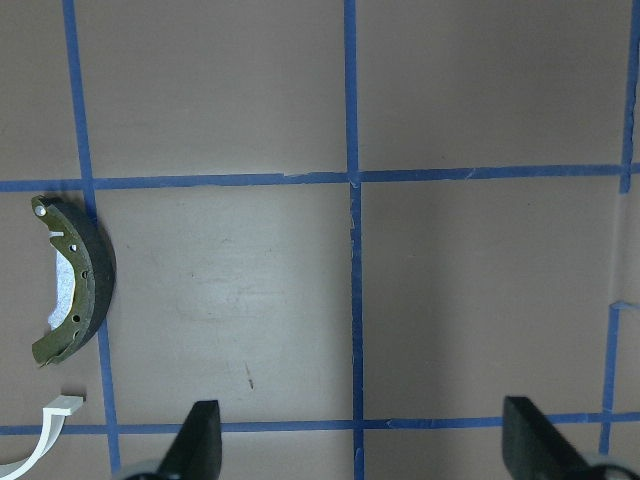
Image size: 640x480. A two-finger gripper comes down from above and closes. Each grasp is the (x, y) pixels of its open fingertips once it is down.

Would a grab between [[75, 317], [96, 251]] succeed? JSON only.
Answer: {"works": false, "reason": "too_narrow"}

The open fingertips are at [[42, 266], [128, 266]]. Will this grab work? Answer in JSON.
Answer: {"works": true}

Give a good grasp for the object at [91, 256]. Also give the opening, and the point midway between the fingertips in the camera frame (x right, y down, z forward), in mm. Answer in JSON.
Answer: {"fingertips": [[49, 281], [122, 288]], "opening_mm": 67, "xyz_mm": [-218, 40, 427]}

